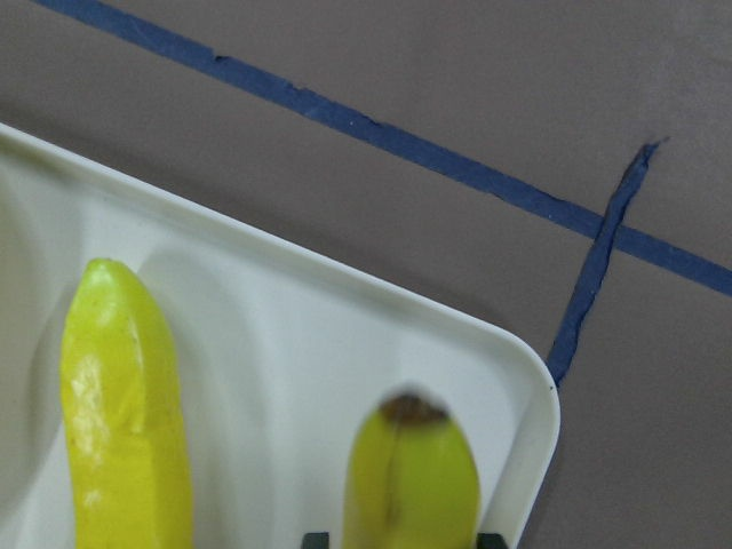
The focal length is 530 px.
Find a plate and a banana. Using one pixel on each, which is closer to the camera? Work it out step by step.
Plate: at (293, 340), depth ≈ 19.9 cm
Banana: at (413, 486), depth ≈ 14.6 cm
Depths: 14.6 < 19.9
Closer to the camera: banana
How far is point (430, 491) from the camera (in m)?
0.148
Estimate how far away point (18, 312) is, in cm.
19.5
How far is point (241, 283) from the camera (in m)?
0.199
